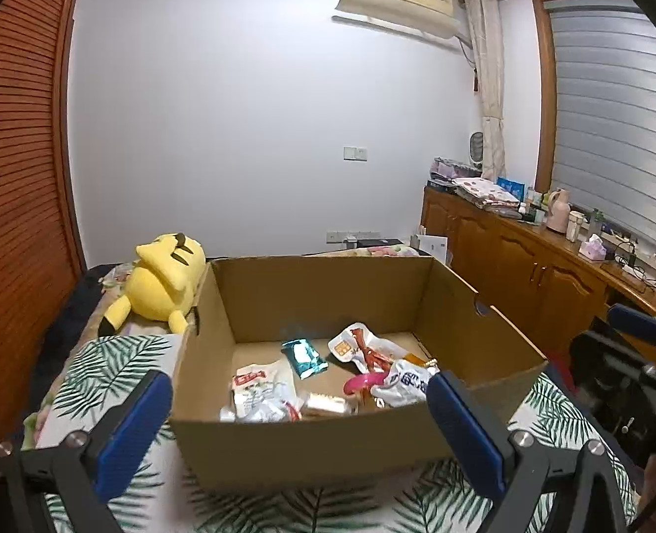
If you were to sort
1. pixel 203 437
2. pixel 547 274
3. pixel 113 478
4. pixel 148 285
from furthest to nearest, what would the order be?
pixel 547 274, pixel 148 285, pixel 203 437, pixel 113 478

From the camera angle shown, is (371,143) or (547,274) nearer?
(547,274)

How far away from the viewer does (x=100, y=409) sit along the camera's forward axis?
24.6 centimetres

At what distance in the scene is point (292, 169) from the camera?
192.0cm

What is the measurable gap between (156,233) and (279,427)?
203.2 centimetres

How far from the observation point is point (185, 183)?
1.743m

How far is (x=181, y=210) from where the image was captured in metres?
1.804

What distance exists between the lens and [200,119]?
63.19 inches

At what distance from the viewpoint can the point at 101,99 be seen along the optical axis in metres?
1.311

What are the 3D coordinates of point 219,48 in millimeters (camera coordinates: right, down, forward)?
(-625, -1367, 1437)

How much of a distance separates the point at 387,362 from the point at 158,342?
31.5 centimetres

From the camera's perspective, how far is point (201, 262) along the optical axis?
1054mm

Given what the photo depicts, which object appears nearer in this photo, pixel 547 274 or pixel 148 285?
pixel 148 285

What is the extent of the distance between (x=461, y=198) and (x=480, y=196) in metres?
0.236

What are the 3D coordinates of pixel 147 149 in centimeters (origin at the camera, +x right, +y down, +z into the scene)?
(-111.5, -76.4, 156.8)

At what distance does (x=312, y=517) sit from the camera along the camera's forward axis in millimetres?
189

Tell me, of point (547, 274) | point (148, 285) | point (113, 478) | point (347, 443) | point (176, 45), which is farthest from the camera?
point (176, 45)

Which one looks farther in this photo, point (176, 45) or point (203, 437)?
point (176, 45)

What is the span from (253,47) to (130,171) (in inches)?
43.82

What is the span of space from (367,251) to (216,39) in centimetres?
159.3

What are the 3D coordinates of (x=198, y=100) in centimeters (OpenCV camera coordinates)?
(-76.7, -103.9, 154.7)

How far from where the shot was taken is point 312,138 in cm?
186.6

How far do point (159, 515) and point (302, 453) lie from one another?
150mm
